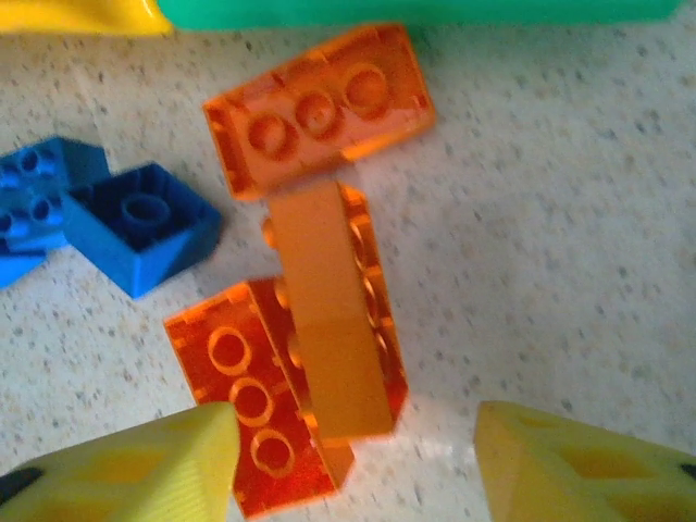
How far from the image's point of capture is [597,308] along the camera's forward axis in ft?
0.39

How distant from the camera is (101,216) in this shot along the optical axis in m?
0.12

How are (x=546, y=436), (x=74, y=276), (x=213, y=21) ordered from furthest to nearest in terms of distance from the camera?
(x=74, y=276), (x=213, y=21), (x=546, y=436)

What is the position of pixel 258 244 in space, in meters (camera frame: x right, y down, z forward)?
(-0.030, -0.007, 0.142)

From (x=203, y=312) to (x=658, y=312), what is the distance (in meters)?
0.13

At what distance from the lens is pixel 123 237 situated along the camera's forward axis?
11.8cm

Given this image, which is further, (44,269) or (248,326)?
(44,269)

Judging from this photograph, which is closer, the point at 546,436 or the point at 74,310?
the point at 546,436

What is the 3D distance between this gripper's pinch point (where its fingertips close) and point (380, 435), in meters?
0.01

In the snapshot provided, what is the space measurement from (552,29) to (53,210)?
0.517 feet

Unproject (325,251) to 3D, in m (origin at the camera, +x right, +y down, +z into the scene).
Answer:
(-0.006, -0.003, 0.104)

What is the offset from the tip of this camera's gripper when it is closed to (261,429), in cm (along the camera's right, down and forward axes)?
(-2.7, 1.3, 2.9)

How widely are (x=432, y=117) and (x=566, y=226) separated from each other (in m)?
0.05

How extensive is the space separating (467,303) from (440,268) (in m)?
0.01

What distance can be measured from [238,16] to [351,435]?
0.11 m

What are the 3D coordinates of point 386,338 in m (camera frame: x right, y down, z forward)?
(0.011, 0.022, 0.127)

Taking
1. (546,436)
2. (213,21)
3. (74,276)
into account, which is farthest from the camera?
(74,276)

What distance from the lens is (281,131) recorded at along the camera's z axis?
128 mm

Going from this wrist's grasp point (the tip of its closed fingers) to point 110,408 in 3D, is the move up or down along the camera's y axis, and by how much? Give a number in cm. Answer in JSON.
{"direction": "down", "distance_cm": 2.0}

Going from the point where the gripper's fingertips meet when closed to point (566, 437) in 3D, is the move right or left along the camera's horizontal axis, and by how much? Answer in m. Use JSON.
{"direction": "right", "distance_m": 0.035}

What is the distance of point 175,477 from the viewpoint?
6.2 centimetres

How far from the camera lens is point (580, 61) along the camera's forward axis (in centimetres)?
11.6

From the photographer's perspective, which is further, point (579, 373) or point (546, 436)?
point (579, 373)

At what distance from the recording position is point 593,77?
0.12m

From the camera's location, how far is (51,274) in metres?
0.16

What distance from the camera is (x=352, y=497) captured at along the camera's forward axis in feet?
0.45

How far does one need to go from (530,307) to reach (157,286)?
0.362ft
